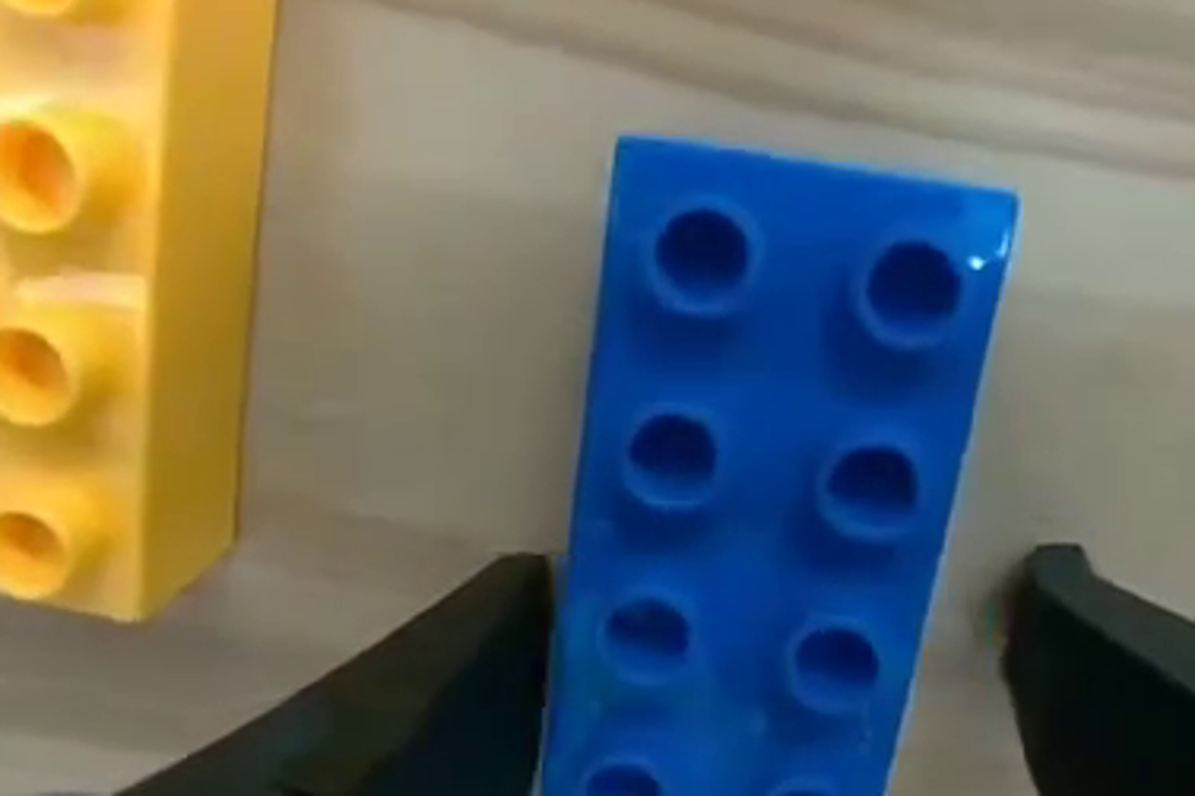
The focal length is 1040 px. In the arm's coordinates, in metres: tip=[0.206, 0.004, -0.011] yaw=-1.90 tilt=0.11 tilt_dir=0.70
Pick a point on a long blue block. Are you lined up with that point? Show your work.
Long blue block: at (771, 499)
Going straight down, the gripper lands at: (789, 595)
Offset right in the image: about -0.002 m
Offset up in the image: about 0.018 m
Image right, in the arm's axes = (cos(yaw), sin(yaw)) = (cos(-1.90), sin(-1.90)) = (-0.323, -0.946)
Image up, in the arm's axes = (-sin(yaw), cos(yaw)) = (0.946, -0.323)
Move = offset right * image right + offset up * image up = -0.002 * (-0.323, -0.946) + 0.018 * (0.946, -0.323) = (0.018, -0.004) m
Target = tip + move = (0.206, 0.004) + (0.018, -0.004) = (0.224, 0.000) m
Distance to move = sqrt(0.018^2 + (-0.004)^2) = 0.018 m
Lined up (within 0.02 m)? 0.018 < 0.02, so yes
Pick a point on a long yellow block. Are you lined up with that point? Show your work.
Long yellow block: at (1, 226)
Going straight down, the gripper lands at: (789, 595)
Offset right in the image: about -0.064 m
Offset up in the image: about 0.040 m
Image right, in the arm's axes = (cos(yaw), sin(yaw)) = (cos(-1.90), sin(-1.90)) = (-0.323, -0.946)
Image up, in the arm's axes = (-sin(yaw), cos(yaw)) = (0.946, -0.323)
Move = offset right * image right + offset up * image up = -0.064 * (-0.323, -0.946) + 0.040 * (0.946, -0.323) = (0.059, 0.048) m
Target = tip + move = (0.206, 0.004) + (0.059, 0.048) = (0.265, 0.052) m
Distance to move = sqrt(0.059^2 + 0.048^2) = 0.076 m
Lined up (within 0.02 m)? 0.076 >= 0.02, so no
